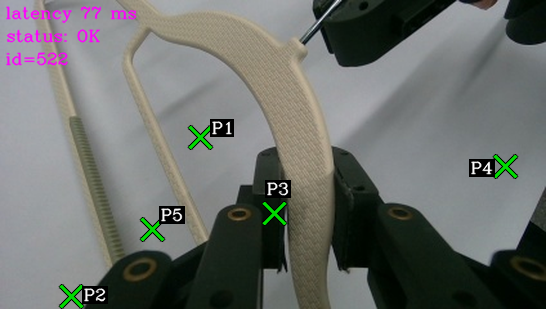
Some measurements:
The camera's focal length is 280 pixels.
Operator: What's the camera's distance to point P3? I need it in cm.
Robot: 7.3
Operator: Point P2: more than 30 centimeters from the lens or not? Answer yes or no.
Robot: No
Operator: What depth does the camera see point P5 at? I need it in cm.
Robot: 14.7
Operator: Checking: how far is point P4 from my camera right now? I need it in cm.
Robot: 18.2
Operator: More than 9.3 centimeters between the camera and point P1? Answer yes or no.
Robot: Yes
